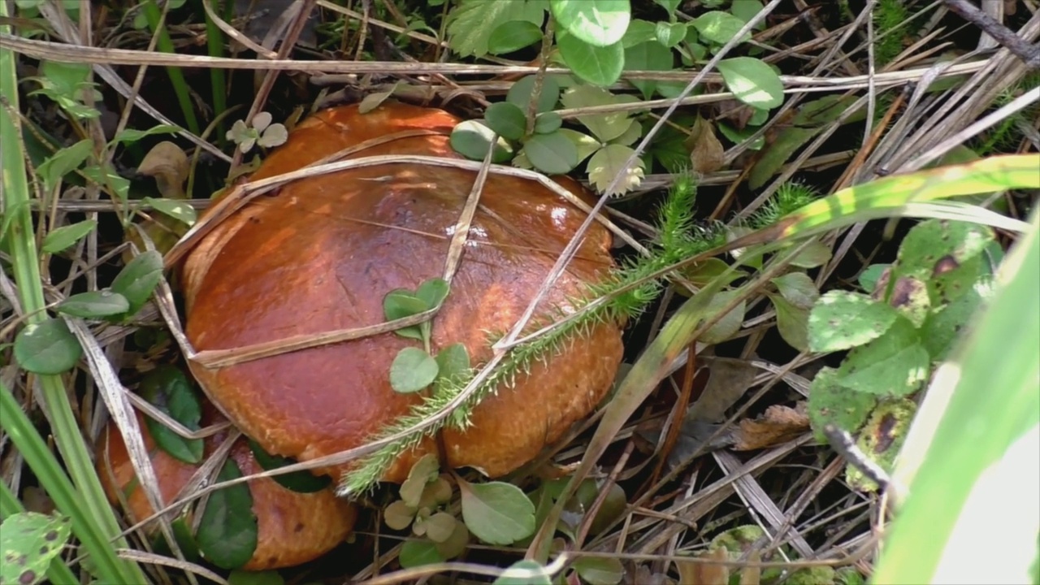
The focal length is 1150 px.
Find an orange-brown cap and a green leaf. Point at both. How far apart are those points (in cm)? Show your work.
Orange-brown cap: pixel (379, 255), depth ≈ 24.0 cm
Green leaf: pixel (227, 522), depth ≈ 24.9 cm
Offset across the image ≈ 6.7 cm
Depth offset = 24.9 − 24.0 = 0.9 cm
Straight-line distance = √(offset across the image² + depth offset²) = √(6.7² + 0.9²) = 6.8 cm
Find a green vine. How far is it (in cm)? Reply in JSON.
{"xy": [546, 344], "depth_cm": 23.7}
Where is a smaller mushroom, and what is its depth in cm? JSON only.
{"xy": [271, 500], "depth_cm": 25.1}
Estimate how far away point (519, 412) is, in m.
0.24
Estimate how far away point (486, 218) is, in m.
0.25
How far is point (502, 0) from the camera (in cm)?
25.0
